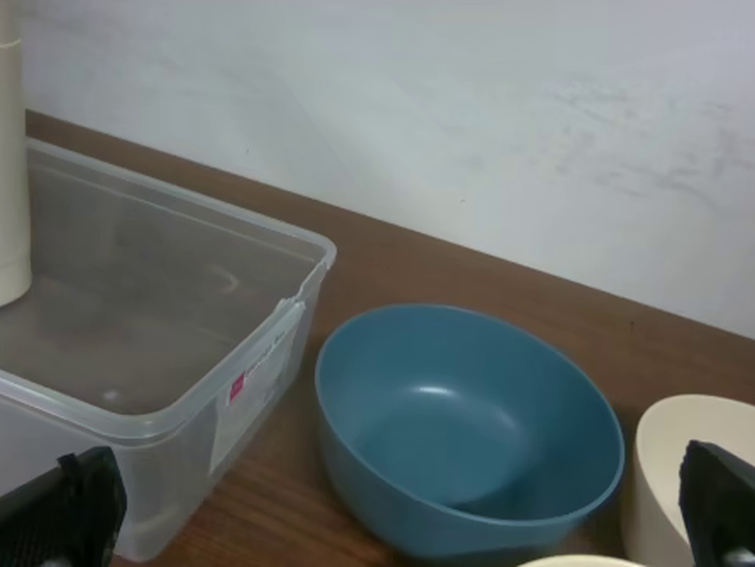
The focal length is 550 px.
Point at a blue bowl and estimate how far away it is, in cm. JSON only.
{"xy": [473, 456], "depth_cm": 34.4}
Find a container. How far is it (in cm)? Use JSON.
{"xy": [139, 359], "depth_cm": 35.7}
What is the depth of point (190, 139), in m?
0.68
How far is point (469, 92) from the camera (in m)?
0.57
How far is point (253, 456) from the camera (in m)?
0.31
